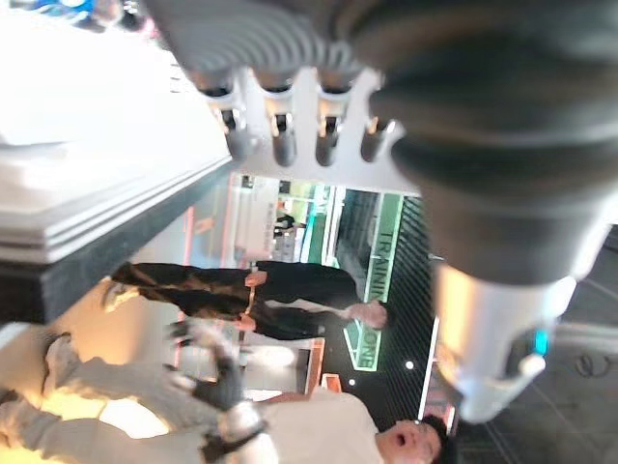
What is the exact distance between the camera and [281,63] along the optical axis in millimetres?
79

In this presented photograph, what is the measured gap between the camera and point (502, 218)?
0.062 m

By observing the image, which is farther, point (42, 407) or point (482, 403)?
point (42, 407)

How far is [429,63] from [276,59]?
0.136ft

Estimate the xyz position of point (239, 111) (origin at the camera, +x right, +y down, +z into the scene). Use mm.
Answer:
(-32, -58, 127)

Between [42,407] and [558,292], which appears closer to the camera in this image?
[558,292]

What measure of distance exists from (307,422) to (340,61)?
108.8 centimetres

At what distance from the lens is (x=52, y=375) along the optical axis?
1.017 meters

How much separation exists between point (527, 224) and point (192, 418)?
3.824 feet

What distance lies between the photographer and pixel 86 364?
1.070m

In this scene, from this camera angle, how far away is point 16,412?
0.847 meters

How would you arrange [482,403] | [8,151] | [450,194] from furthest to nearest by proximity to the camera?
[8,151] > [482,403] > [450,194]

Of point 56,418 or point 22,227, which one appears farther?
point 56,418

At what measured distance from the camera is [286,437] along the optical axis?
0.928 meters

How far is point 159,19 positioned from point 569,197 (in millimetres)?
91

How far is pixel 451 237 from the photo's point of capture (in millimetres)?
72

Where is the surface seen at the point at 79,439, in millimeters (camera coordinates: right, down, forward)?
(-670, 539, 855)

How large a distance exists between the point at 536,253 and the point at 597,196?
0.015 metres

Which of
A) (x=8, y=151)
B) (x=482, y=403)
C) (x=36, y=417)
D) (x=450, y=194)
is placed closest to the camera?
(x=450, y=194)

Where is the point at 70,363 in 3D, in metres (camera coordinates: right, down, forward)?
(-0.876, 0.408, 1.080)

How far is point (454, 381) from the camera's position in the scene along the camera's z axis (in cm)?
10.8

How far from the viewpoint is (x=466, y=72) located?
0.167ft
